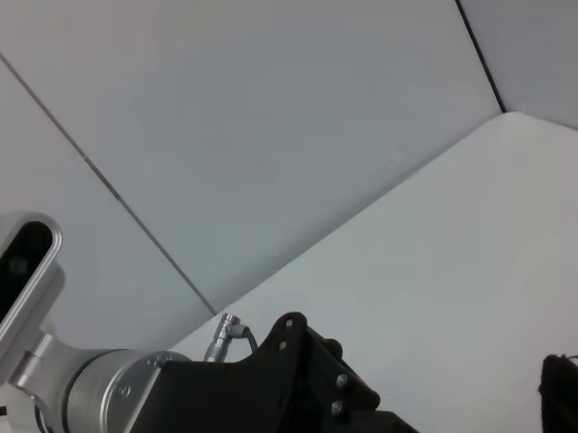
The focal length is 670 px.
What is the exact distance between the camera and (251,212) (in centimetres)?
71.2

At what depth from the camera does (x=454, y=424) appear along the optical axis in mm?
462

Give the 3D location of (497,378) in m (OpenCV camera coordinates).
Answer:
(0.147, 0.114, 0.472)

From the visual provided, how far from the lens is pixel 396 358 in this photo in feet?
1.765

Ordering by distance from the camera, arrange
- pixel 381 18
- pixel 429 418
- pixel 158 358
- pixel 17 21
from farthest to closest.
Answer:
pixel 381 18 → pixel 17 21 → pixel 429 418 → pixel 158 358

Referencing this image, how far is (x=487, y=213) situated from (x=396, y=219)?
10.2 centimetres

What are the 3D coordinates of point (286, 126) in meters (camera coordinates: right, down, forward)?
(-0.002, -0.092, 0.686)

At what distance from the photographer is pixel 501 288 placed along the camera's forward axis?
0.537 metres

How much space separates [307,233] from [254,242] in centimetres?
6.1

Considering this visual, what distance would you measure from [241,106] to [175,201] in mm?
118

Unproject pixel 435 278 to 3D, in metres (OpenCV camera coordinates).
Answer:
(0.129, 0.055, 0.587)

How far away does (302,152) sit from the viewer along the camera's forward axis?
702mm

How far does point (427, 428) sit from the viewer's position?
18.55 inches

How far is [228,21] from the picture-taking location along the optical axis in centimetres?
62.9

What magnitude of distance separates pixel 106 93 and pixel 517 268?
15.51 inches

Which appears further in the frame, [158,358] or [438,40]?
[438,40]

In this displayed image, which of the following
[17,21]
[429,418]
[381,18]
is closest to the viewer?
[429,418]

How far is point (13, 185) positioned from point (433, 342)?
0.405 m

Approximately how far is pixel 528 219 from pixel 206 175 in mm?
311

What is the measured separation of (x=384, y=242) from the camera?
66.9 cm

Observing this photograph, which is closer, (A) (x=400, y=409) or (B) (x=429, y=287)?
(A) (x=400, y=409)

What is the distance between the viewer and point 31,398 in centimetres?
31.9
